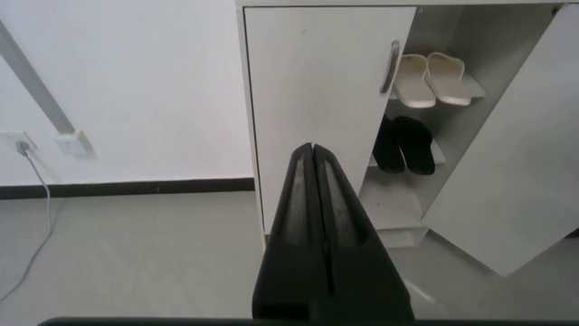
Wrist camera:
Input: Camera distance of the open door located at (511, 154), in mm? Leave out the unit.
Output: 593
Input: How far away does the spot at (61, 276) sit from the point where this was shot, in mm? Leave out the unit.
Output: 888
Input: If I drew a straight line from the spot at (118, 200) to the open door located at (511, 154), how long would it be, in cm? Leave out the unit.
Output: 116.1
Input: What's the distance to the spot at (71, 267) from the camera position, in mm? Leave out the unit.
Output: 904
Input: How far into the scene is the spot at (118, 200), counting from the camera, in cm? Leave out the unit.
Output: 105.5
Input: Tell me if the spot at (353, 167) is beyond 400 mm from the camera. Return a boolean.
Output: True
